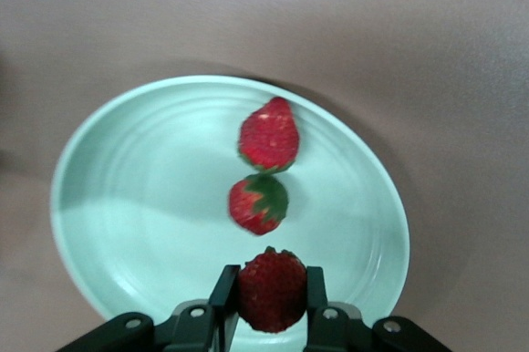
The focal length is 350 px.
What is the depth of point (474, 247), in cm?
21.2
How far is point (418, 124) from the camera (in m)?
0.185
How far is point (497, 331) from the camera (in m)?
0.236
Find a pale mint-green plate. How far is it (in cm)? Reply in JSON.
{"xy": [138, 200], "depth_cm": 21.5}
